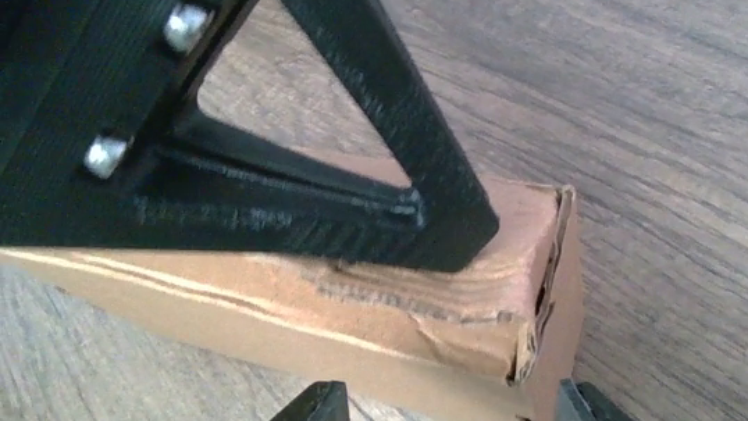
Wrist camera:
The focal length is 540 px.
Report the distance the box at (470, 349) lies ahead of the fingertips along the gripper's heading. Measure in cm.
1.1
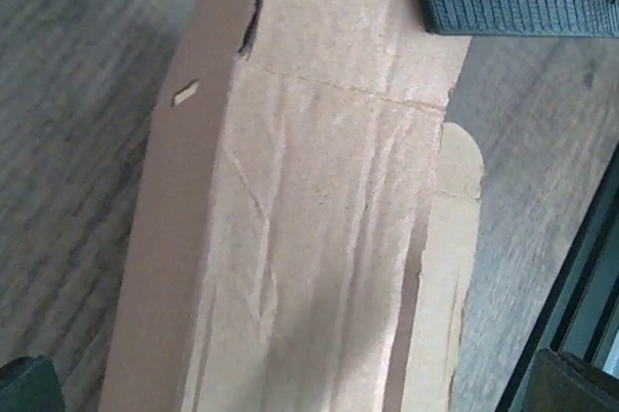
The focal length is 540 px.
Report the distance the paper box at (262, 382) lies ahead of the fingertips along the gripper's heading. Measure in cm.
1.4
